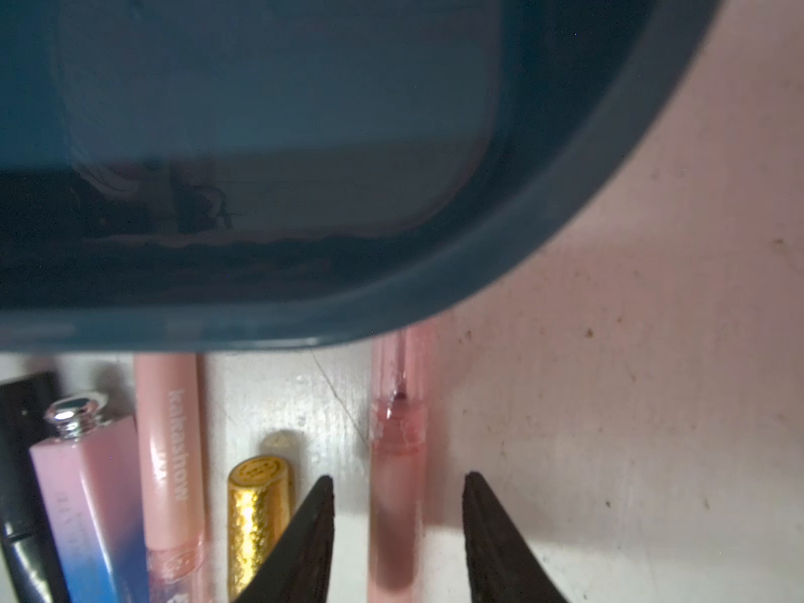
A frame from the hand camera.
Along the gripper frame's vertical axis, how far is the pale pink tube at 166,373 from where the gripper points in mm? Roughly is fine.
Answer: Up: 22 mm.
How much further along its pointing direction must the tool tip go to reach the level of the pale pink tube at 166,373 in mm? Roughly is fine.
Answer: 22 mm.
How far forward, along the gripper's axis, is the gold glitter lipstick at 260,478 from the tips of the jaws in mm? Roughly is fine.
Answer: 9 mm.
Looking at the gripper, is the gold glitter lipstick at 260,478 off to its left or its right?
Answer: Left.
